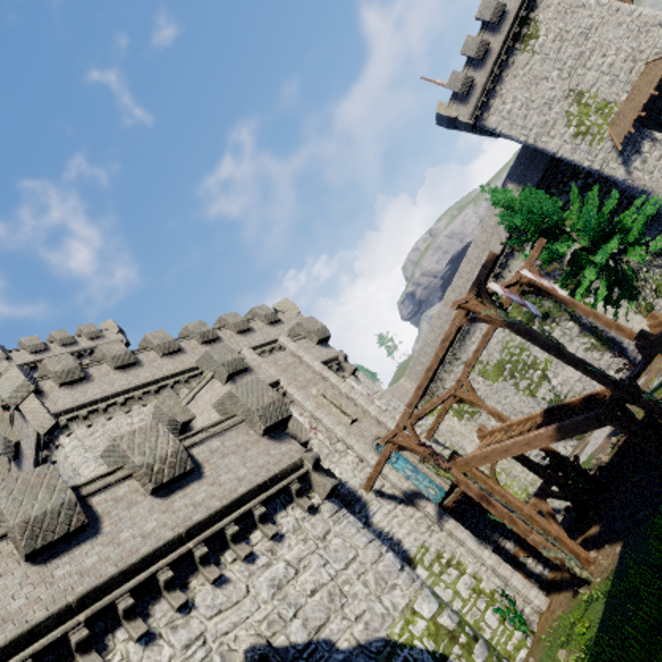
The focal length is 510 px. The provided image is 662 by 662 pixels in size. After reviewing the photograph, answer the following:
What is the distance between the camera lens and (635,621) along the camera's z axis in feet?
34.9

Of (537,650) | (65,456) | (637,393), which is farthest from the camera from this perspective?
(65,456)

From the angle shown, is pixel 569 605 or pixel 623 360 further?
pixel 623 360

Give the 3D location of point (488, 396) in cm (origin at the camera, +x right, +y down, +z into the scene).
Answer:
(1430, 600, 4790)

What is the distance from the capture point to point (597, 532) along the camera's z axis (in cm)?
1934

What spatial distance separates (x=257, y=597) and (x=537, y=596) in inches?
500

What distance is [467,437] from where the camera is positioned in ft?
160

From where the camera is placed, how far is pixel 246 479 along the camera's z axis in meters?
14.2

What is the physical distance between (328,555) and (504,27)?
127ft

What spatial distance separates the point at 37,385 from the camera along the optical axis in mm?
23941

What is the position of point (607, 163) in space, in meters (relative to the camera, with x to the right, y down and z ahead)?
(18.91, -11.57, 35.75)

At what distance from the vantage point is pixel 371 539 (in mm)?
14790

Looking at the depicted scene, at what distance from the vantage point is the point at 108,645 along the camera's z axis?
10.1 m

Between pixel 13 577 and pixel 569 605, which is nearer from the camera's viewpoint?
pixel 13 577

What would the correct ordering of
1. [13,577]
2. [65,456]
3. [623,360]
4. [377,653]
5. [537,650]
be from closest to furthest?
[13,577]
[377,653]
[537,650]
[65,456]
[623,360]

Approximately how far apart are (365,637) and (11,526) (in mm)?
8258

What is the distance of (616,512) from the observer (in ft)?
61.5

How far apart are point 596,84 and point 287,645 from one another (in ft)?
126

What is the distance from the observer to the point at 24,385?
23.4 meters

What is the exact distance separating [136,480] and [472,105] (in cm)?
3772

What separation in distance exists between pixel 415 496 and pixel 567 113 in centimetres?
2973

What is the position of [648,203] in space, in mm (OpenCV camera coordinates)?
(12553, -5105, 20799)

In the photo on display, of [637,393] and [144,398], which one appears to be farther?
[144,398]
